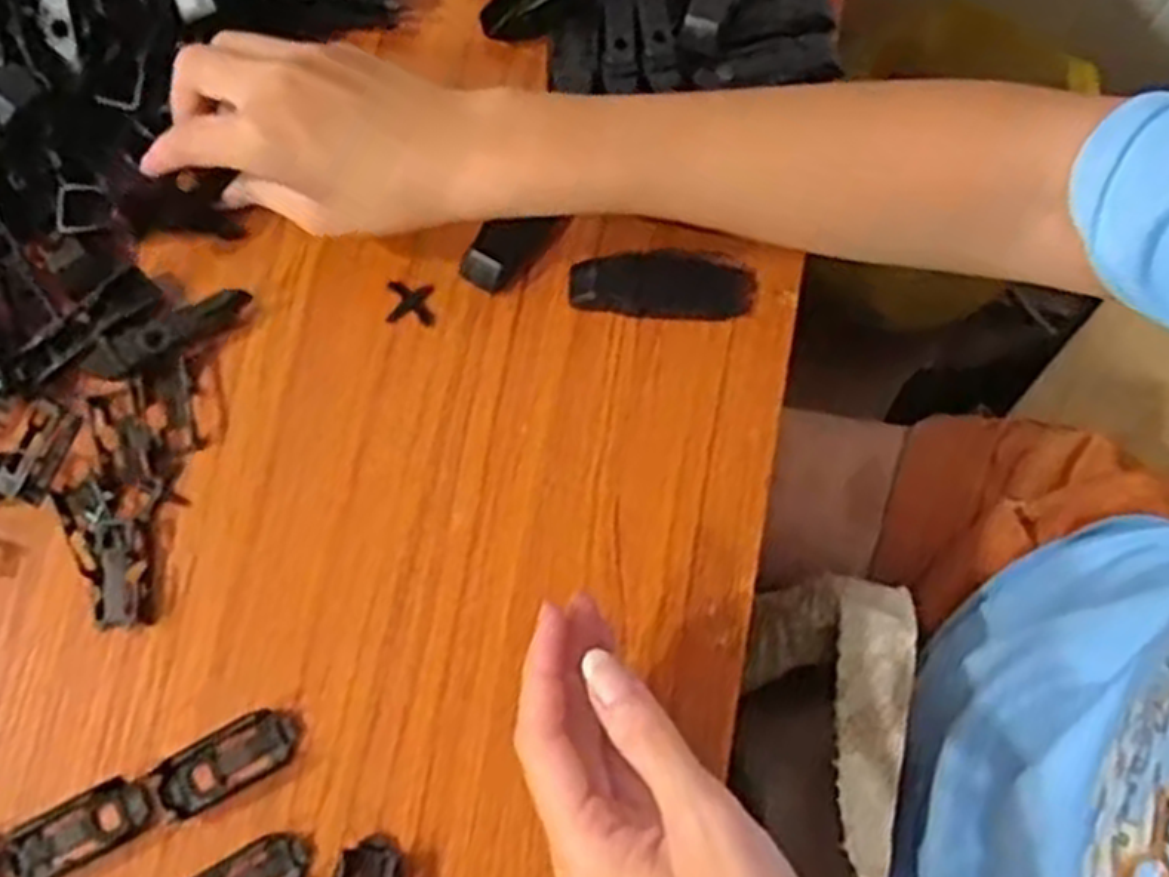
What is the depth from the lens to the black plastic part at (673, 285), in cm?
44.9
